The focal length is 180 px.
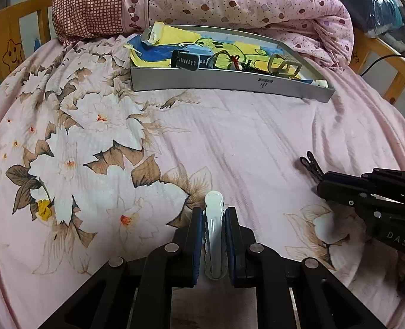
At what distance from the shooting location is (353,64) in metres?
0.430

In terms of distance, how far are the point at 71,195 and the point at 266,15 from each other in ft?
1.690

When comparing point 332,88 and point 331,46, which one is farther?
point 331,46

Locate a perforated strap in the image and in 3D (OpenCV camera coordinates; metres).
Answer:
(192, 60), at (-0.012, -0.106, 0.164)

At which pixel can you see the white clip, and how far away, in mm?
[214,234], 110 mm

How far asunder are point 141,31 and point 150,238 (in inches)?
18.03

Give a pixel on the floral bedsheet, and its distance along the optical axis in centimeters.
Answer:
(241, 150), 16.8 centimeters

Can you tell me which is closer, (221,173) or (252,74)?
(221,173)

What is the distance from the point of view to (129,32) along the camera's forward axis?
0.340m

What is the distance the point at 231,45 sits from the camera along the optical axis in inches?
13.98

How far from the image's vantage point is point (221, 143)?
17.0 centimetres

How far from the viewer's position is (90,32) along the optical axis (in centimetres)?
31.2

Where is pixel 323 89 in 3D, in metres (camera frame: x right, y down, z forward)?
(0.205, -0.131, 0.242)

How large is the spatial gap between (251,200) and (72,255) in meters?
0.143

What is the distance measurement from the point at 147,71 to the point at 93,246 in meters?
0.192

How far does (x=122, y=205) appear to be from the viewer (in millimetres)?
122

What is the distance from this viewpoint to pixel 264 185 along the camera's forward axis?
5.84 inches

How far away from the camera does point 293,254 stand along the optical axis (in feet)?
0.373

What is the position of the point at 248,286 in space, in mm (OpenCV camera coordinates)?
(19, 53, 65)

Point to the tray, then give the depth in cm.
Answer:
[229,82], 22.5 cm

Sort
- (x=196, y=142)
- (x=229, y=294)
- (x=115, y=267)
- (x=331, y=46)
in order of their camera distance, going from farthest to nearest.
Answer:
(x=331, y=46) > (x=196, y=142) > (x=229, y=294) > (x=115, y=267)
